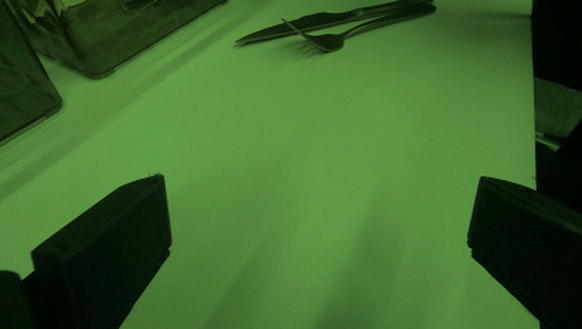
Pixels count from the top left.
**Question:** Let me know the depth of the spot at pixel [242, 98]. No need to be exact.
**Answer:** Around 20 cm

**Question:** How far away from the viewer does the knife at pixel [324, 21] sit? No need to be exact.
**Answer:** Around 27 cm

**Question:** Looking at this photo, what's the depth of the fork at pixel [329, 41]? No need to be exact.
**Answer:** Around 25 cm

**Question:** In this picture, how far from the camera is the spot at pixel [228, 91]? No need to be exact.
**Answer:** Around 21 cm

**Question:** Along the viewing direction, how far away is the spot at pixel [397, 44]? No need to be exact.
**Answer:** Around 27 cm

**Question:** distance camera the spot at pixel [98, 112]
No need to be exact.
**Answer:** Around 18 cm

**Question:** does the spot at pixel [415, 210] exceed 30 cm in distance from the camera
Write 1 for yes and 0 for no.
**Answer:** 0

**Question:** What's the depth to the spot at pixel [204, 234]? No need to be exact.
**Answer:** Around 14 cm

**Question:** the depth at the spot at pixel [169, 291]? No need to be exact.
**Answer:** Around 13 cm

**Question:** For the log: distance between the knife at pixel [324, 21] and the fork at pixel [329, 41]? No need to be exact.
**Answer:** Around 3 cm

